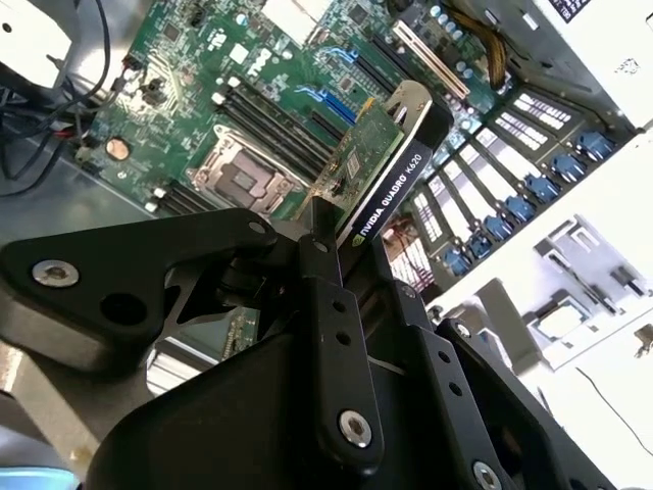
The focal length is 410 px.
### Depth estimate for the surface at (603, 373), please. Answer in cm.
59.6 centimetres or so.

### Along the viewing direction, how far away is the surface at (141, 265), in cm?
I'd say 7.8 centimetres.

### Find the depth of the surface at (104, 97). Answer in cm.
Close to 36.7 centimetres.

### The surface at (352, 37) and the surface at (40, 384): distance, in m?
Approximately 0.345 metres.

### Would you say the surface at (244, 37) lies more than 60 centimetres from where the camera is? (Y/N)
N

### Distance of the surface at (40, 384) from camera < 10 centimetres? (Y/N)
Y

